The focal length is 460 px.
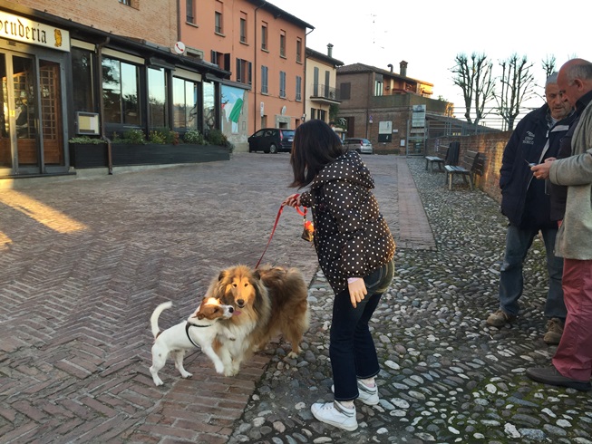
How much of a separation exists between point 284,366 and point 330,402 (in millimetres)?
637

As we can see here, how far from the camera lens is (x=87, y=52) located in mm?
14953

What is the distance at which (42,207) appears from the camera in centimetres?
907

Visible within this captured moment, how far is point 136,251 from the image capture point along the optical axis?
6293mm

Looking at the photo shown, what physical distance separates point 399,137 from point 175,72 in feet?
115

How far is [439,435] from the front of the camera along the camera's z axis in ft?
8.64

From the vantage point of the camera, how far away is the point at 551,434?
260 centimetres

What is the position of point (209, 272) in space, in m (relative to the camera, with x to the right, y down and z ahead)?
(-1.03, 0.60, 5.47)

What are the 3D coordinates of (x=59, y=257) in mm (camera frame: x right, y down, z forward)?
(-3031, 459, 5875)

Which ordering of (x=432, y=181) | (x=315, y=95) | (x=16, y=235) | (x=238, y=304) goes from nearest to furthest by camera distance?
(x=238, y=304) < (x=16, y=235) < (x=432, y=181) < (x=315, y=95)

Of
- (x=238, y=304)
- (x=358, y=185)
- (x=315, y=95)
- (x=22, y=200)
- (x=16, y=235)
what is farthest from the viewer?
(x=315, y=95)

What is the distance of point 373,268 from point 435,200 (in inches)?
367

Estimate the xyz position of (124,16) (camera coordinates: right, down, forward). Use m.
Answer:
(-7.49, -8.98, 20.06)

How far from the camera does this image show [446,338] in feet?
12.7

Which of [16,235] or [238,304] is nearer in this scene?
[238,304]

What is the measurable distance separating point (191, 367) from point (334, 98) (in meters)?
48.7

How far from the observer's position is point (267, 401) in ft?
9.64

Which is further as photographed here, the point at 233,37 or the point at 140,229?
the point at 233,37

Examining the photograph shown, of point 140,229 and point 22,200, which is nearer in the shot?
point 140,229

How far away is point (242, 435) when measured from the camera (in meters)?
2.60

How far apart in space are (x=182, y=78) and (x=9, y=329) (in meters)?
18.3

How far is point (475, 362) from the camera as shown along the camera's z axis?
346cm

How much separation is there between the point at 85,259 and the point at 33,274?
2.27 ft
